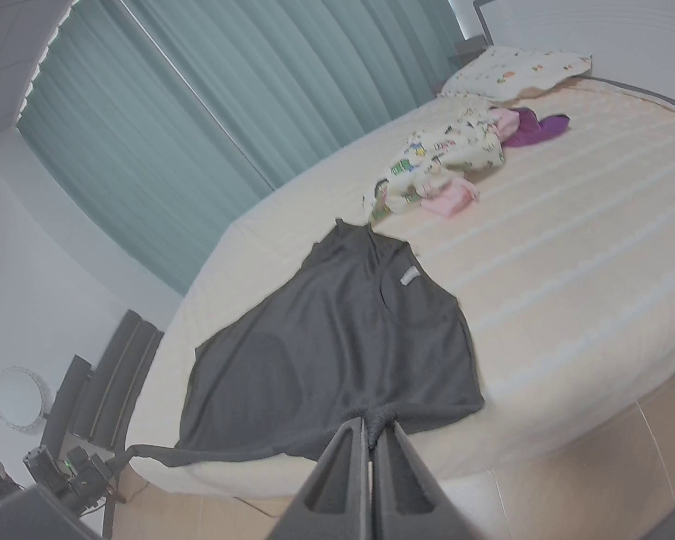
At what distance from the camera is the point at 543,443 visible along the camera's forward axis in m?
0.18

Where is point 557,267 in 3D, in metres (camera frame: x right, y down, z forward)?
(0.271, -0.010, 0.227)

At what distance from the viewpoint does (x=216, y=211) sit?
1.94 m

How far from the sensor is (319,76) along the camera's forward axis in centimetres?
133.7

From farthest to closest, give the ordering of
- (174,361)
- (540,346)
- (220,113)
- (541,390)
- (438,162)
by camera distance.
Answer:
(220,113)
(174,361)
(438,162)
(540,346)
(541,390)

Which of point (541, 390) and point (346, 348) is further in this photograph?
point (346, 348)

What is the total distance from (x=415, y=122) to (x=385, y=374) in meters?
1.10

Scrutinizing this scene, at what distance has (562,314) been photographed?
0.19m

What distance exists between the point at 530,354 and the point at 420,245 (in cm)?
24.9

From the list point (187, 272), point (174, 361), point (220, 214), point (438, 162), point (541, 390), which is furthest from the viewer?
point (187, 272)

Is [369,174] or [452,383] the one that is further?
[369,174]

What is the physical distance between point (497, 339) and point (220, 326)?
645mm

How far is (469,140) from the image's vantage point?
0.41 m

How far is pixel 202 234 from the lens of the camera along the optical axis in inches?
81.87

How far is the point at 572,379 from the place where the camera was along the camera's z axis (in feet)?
0.51

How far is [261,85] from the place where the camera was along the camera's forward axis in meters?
1.35

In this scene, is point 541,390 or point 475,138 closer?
point 541,390

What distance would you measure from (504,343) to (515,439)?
0.11 metres

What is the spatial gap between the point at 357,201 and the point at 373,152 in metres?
0.40

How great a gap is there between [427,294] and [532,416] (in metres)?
0.20

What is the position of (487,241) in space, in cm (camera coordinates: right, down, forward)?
(22.4, -4.7, 32.2)

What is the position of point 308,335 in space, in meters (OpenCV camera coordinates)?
(-0.050, 0.109, 0.393)

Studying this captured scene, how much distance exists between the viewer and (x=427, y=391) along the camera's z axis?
225 mm
